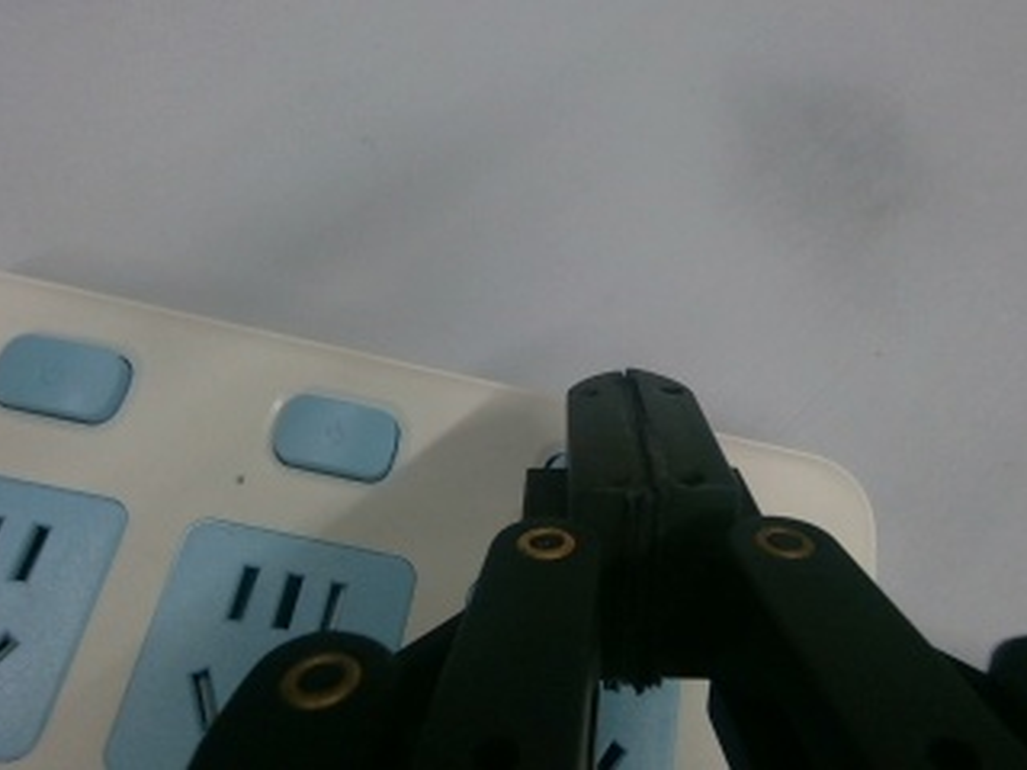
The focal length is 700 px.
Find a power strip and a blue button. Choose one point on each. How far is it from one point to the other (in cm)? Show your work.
Power strip: at (277, 476), depth ≈ 10.6 cm
Blue button: at (59, 376), depth ≈ 10.5 cm
Offset in the image plane ≈ 3.6 cm
Depth offset = 10.6 - 10.5 = 0.1 cm
Straight-line distance = √(offset in the image plane² + depth offset²) = √(3.6² + 0.1²) = 3.6 cm
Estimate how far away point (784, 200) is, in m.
0.179
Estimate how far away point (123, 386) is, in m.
0.106
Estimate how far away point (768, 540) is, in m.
0.074
